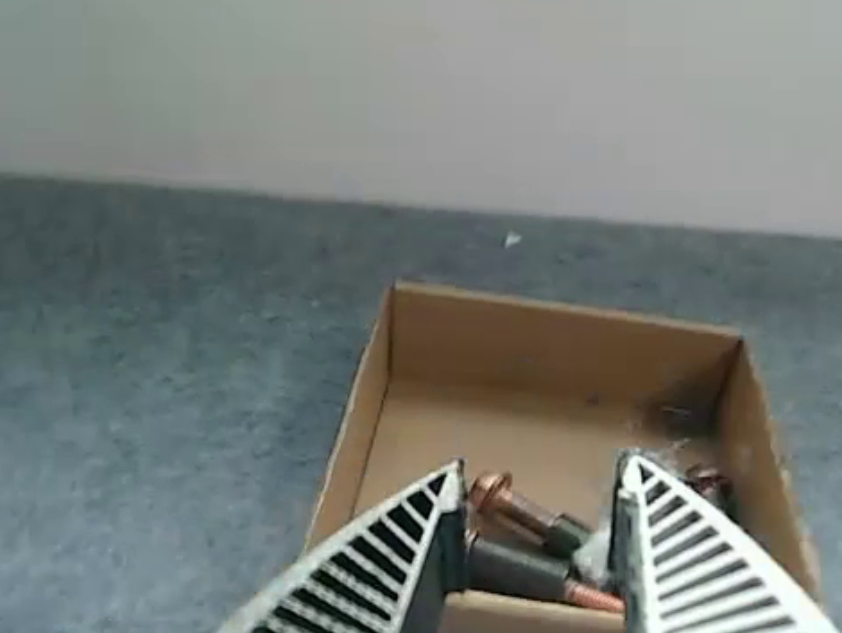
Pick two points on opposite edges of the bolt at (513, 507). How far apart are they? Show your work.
True size ≈ 4.4 cm
Edges: (475, 481), (575, 548)
Size in pixels = sqrt((575 - 475)^2 + (548 - 481)^2) = 120 px
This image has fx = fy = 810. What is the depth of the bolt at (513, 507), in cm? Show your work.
Depth = focal length * true size / size in pixels = 810 * 4.4 / 120 = 29.7 cm
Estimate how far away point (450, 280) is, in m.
0.434
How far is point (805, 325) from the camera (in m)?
0.438
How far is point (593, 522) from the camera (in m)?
0.316
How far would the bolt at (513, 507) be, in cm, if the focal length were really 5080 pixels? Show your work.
Depth = focal length * true size / size in pixels = 5080 * 4.4 / 120 = 186.3 cm
